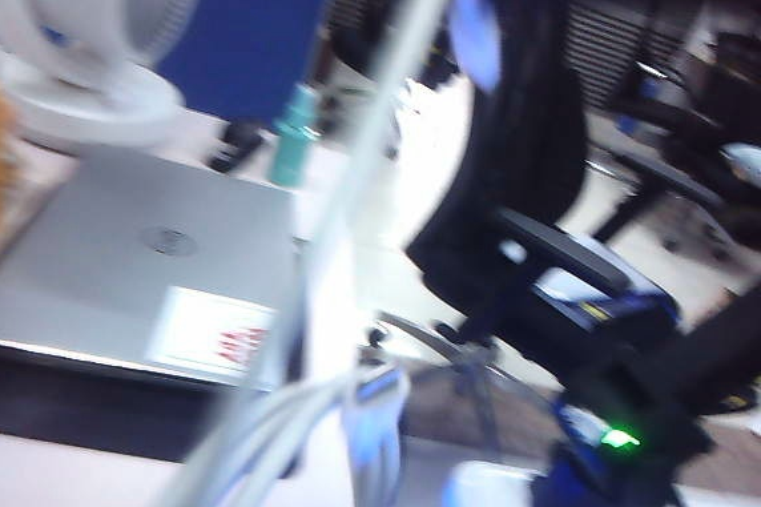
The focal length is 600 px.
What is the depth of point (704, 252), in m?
2.865
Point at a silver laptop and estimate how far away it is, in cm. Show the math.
Location: (151, 250)
Opposite edges: (20, 237), (276, 305)
Size in the image = √((276 − 20)² + (305 − 237)²) = 265 px
Actual size ≈ 21.3 cm
Distance = focal length × actual size / size in the image = 600 × 21.3 / 265 = 48.2 cm
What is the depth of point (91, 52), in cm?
65.6
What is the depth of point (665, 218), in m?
3.089
